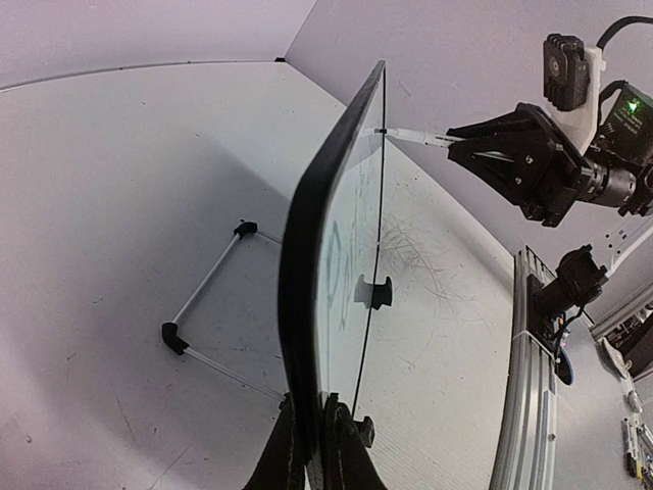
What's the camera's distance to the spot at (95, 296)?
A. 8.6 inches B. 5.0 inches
A. 8.6 inches
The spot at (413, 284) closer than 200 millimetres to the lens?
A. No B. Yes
A. No
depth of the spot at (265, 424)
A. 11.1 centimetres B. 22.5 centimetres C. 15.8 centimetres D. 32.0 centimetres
B. 22.5 centimetres
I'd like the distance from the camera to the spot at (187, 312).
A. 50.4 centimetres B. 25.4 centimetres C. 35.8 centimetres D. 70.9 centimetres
B. 25.4 centimetres
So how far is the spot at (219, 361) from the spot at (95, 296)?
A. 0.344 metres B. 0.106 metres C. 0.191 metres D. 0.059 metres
B. 0.106 metres
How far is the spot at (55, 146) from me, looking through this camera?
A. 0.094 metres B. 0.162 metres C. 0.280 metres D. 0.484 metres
C. 0.280 metres
